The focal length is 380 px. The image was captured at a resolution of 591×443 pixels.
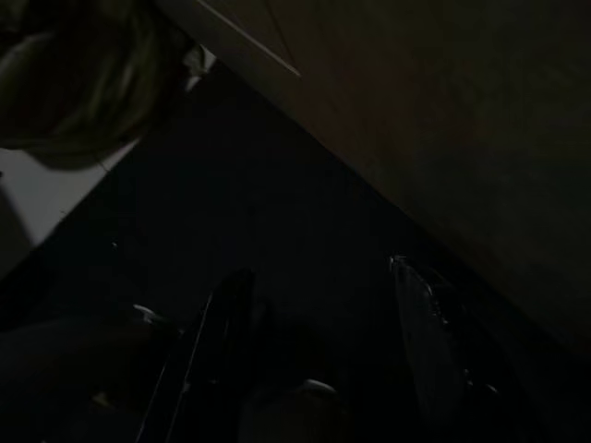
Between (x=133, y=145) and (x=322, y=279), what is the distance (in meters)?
0.599

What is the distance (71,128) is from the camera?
33.33 inches

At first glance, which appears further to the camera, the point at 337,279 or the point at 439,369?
the point at 337,279

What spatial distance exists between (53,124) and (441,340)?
0.966 meters

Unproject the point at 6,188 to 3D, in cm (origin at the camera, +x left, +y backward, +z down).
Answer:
(73.4, -94.8, -6.0)

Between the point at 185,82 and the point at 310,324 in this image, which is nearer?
the point at 310,324

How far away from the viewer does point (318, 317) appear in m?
0.646

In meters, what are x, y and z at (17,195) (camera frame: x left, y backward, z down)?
(0.704, -0.942, -0.044)

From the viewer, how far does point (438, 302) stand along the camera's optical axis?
8.4 centimetres

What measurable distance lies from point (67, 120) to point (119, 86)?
5.51 inches

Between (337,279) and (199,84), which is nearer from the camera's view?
(337,279)

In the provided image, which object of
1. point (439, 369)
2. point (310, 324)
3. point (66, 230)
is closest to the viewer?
point (439, 369)

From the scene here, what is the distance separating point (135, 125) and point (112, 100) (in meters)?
0.077

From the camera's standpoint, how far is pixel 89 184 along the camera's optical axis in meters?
0.928

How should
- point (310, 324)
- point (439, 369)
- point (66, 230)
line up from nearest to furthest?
point (439, 369)
point (310, 324)
point (66, 230)

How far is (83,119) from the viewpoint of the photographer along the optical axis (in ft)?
2.780

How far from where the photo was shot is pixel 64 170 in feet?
3.104

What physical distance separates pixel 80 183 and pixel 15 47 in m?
0.337

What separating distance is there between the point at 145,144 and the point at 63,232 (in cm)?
28.7

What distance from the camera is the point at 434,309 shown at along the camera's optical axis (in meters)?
0.083

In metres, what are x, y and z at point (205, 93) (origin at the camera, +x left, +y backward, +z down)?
(0.224, -0.932, -0.298)

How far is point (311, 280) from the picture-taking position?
67.6 centimetres

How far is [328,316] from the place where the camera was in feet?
2.102
